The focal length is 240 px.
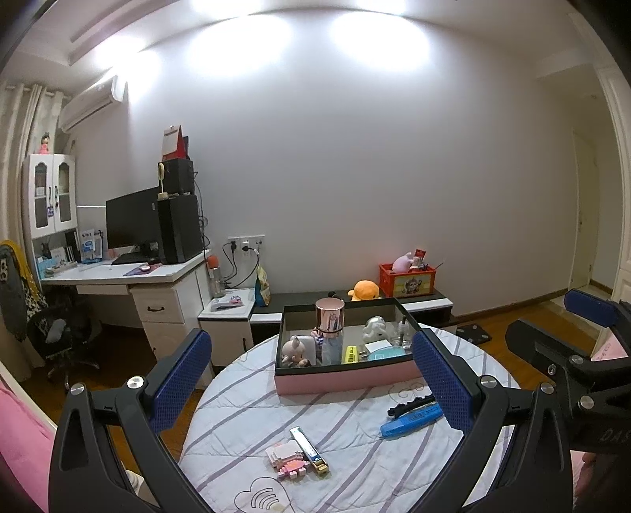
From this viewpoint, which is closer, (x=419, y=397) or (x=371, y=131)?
(x=419, y=397)

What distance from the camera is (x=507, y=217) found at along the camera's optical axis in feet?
4.887

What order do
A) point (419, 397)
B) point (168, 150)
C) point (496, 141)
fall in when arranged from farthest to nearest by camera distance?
point (496, 141), point (168, 150), point (419, 397)

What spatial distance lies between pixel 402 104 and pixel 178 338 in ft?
6.372

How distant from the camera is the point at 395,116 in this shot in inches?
51.73

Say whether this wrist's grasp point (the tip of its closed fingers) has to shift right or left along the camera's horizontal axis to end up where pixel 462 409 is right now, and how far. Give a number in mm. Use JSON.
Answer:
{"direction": "right", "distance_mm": 52}

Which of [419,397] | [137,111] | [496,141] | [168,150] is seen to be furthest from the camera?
[496,141]

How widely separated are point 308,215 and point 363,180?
400 millimetres

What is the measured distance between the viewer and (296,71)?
122.4 cm

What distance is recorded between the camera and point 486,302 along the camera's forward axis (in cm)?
166.2

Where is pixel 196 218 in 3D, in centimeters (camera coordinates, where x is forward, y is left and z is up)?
(134.1, 68.4, 24.9)

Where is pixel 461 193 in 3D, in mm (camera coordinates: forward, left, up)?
(1445, -1079, 471)

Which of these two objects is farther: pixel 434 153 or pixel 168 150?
pixel 434 153

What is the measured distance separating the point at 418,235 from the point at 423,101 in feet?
3.160

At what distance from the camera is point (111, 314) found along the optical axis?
1678 mm

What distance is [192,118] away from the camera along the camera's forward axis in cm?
127.8

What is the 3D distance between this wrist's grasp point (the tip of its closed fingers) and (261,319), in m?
1.167

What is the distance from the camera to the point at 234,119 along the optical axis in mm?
1297

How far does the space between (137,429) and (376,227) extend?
154.4 cm

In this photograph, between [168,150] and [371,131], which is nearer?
[168,150]

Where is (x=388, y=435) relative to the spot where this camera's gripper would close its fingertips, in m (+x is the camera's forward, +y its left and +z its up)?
(0.122, -0.106, -0.200)

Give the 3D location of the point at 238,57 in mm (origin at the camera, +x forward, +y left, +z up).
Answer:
(1175, 489, 1383)

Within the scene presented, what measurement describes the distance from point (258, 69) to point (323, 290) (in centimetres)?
155.3

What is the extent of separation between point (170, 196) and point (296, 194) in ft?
2.422

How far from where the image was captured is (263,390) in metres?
0.364

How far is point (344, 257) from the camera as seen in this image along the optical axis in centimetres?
153.2

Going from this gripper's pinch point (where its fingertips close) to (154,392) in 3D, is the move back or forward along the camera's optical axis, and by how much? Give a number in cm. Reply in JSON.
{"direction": "back", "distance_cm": 7.1}
